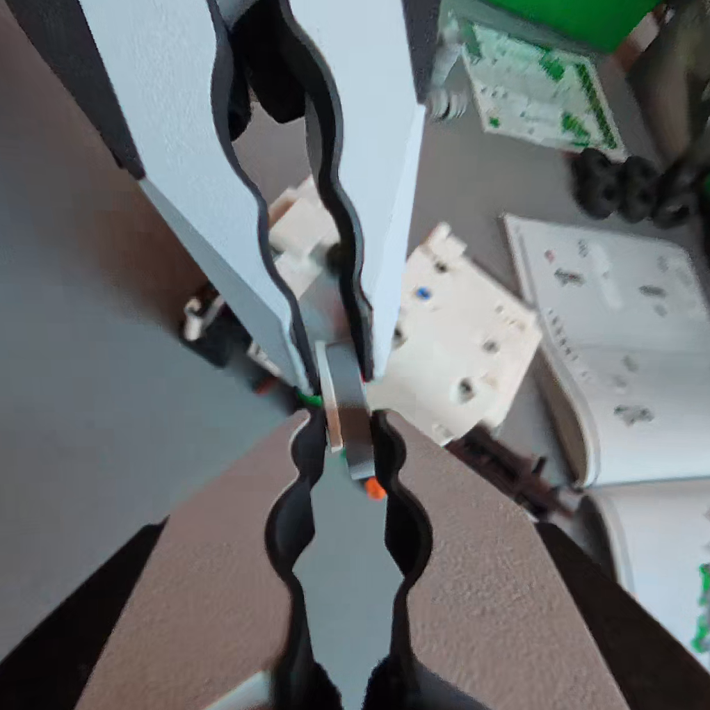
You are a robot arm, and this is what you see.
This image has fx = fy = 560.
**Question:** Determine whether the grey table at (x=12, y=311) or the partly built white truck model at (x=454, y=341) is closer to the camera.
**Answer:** The partly built white truck model.

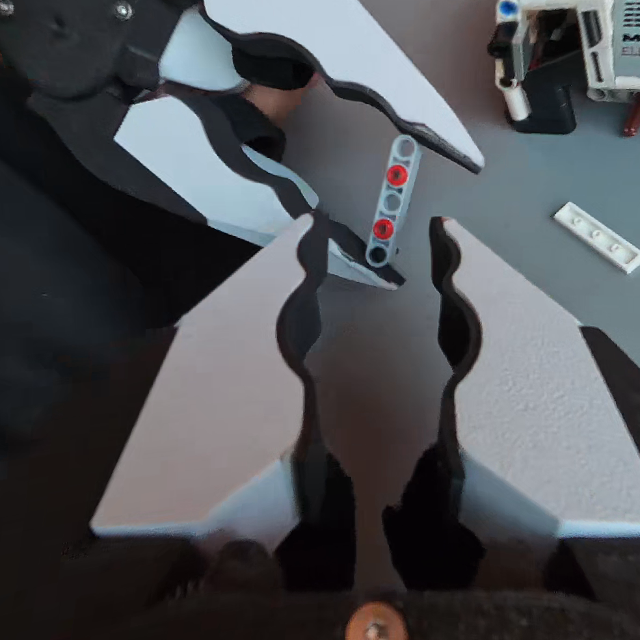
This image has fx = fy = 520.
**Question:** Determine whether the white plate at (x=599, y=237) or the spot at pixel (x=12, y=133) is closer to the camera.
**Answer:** The white plate at (x=599, y=237).

